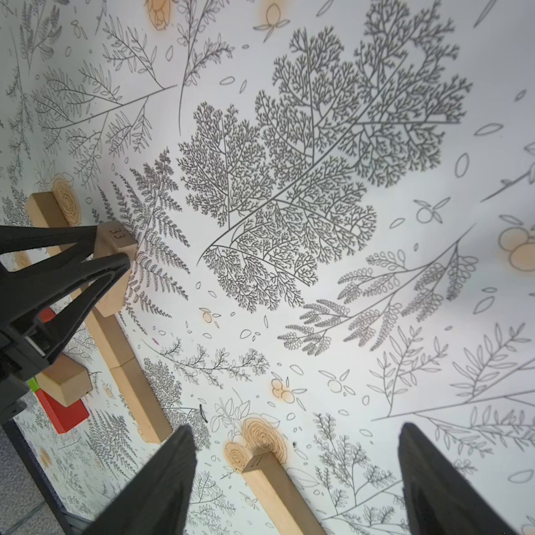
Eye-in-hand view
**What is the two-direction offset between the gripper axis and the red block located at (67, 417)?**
Go 278 mm to the left and 226 mm down.

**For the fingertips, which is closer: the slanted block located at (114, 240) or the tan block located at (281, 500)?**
My pick is the tan block.

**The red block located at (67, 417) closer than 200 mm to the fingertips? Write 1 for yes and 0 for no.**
0

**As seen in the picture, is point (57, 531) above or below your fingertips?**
Point (57, 531) appears below the fingertips in the picture.

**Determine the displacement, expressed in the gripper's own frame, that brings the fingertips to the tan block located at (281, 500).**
In the gripper's own frame, the offset from the fingertips to the tan block located at (281, 500) is 9 mm to the left, 134 mm down and 54 mm forward.

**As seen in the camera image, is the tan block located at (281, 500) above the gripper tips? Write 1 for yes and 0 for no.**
0.

